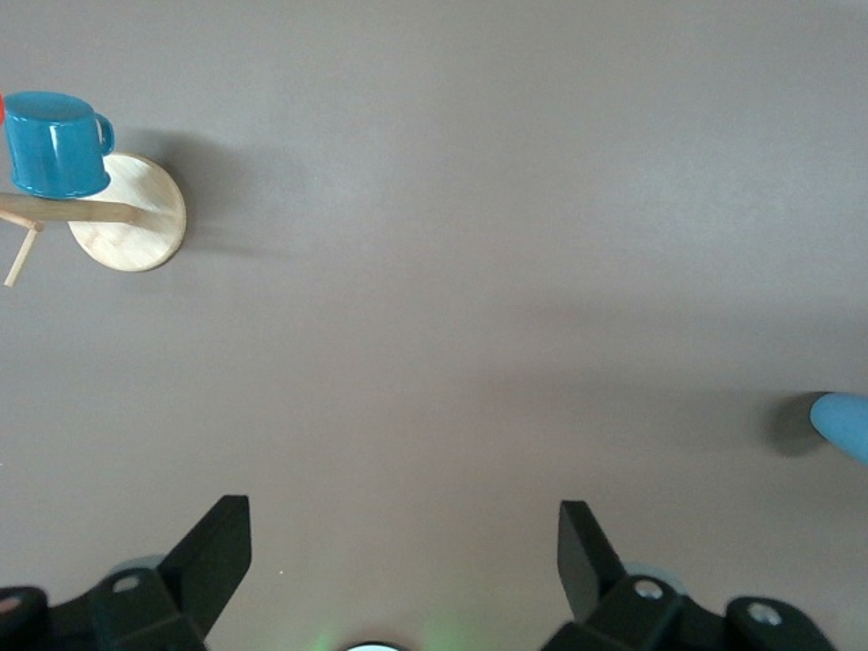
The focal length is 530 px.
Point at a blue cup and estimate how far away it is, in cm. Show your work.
Location: (58, 141)
Edges: (58, 94), (58, 198)
Span in pixels = 198 - 94 = 104 px
Real span ~ 9.0 cm
Depth = focal length * real span / span in pixels = 530 * 9.0 / 104 = 45.9 cm
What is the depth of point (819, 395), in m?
0.647
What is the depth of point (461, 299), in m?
0.621
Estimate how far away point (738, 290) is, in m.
0.621
